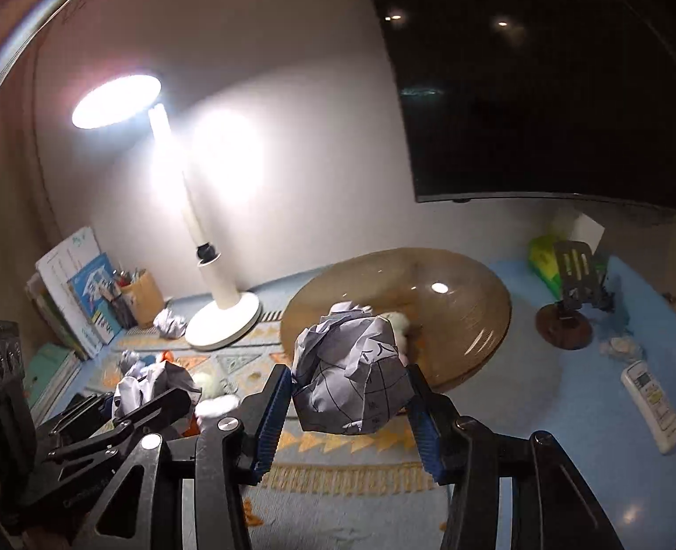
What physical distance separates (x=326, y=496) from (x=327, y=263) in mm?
391

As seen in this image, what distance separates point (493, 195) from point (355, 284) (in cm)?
24.0

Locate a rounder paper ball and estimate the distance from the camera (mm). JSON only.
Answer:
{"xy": [354, 377], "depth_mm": 93}

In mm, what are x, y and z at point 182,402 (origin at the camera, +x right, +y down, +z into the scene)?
(-98, 77, 136)

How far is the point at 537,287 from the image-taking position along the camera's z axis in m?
0.369

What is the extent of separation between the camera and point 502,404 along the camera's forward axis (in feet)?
0.726

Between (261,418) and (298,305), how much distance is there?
28.1 centimetres

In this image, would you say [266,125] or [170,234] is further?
[170,234]

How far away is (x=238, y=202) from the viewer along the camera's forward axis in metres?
0.470

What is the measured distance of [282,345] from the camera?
28.4 centimetres

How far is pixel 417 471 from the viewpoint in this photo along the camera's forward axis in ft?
0.617

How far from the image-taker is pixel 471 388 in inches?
9.90

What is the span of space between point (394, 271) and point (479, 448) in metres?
0.362

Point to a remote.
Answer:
(654,408)

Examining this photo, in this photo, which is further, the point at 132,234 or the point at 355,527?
the point at 132,234

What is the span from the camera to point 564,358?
23.8 cm

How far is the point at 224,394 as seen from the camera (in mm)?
322

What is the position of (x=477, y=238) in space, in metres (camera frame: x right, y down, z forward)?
(0.251, -0.070, 0.445)

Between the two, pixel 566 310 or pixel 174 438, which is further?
pixel 566 310
